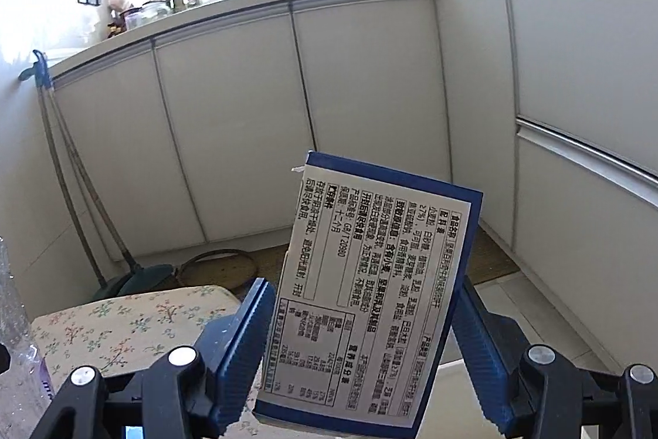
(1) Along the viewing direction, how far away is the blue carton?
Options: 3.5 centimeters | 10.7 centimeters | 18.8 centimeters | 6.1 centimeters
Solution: 10.7 centimeters
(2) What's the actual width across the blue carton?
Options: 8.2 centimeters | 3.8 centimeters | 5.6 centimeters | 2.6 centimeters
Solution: 5.6 centimeters
